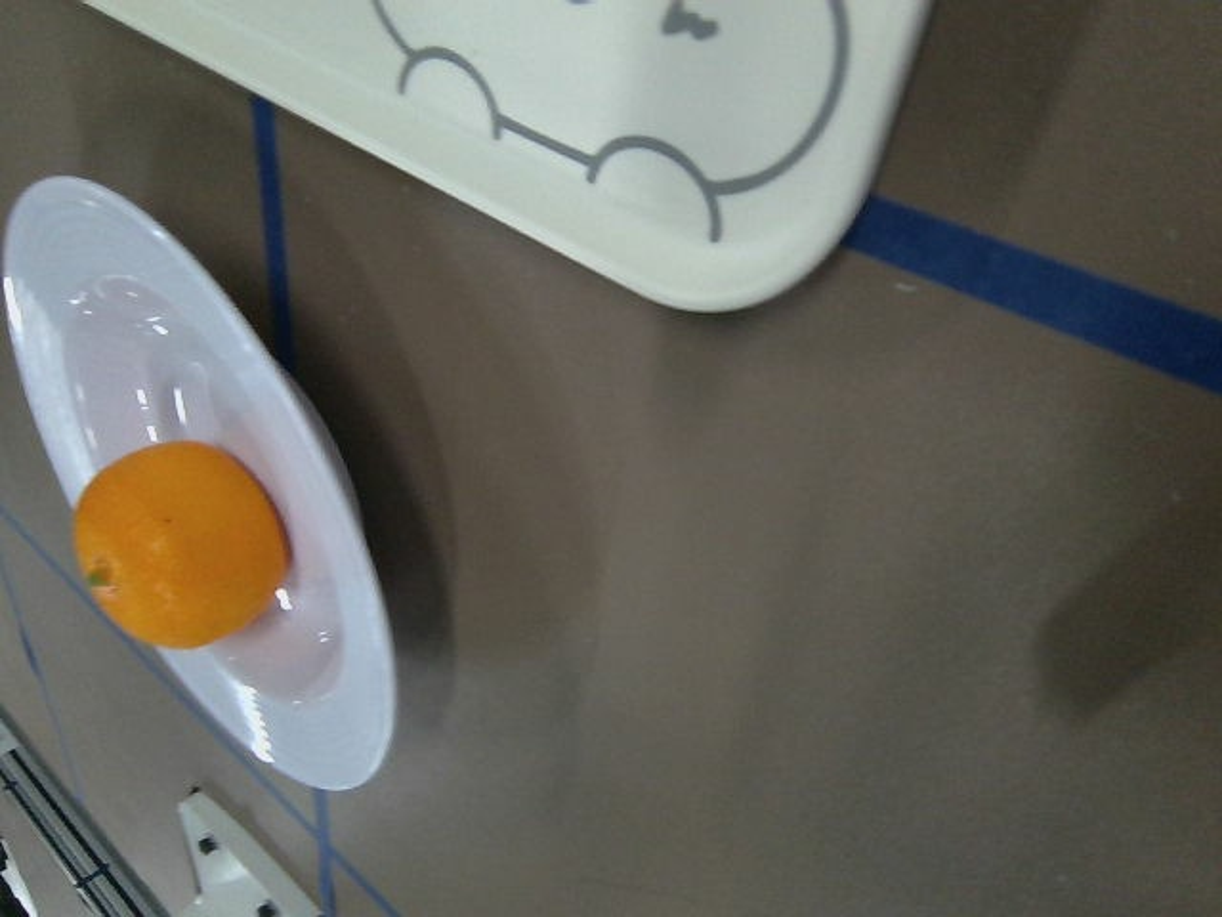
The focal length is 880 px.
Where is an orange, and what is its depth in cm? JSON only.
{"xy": [176, 526], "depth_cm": 29.1}
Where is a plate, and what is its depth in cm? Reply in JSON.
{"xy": [138, 354], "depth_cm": 31.9}
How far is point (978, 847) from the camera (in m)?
0.18
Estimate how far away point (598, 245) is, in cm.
17.1
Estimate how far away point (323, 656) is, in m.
0.32
